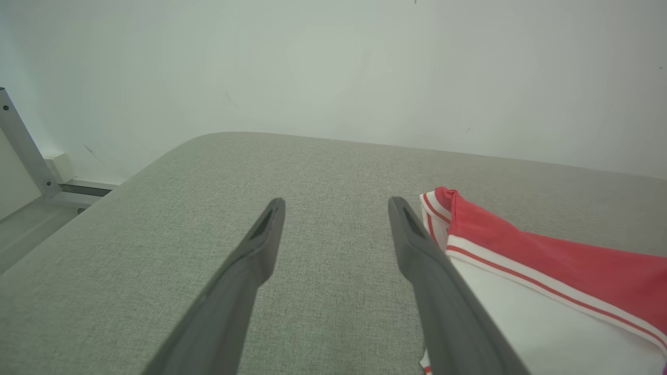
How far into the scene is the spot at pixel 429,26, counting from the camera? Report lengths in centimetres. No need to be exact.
It's 50 centimetres away.
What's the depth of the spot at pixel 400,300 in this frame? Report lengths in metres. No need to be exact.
0.20 metres, roughly.
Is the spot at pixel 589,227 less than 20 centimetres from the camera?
no
